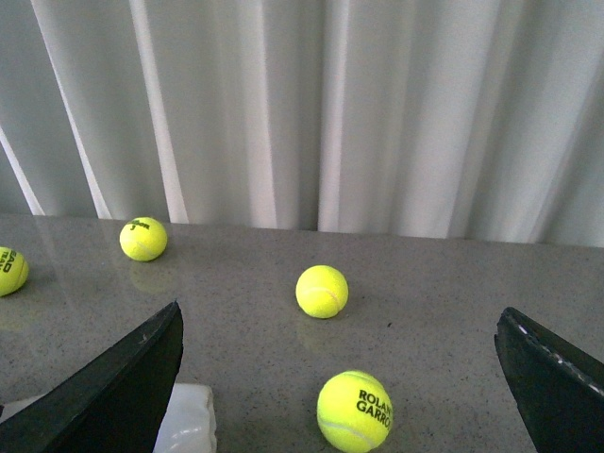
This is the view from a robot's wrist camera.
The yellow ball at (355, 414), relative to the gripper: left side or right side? I'd say right.
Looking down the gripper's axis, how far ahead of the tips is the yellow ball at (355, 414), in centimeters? The yellow ball at (355, 414): 12.0 cm.
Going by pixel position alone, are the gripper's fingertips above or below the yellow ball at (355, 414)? In the photo, the gripper's fingertips are above the yellow ball at (355, 414).
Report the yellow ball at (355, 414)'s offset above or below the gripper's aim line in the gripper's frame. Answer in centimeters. It's 22.3 cm down.
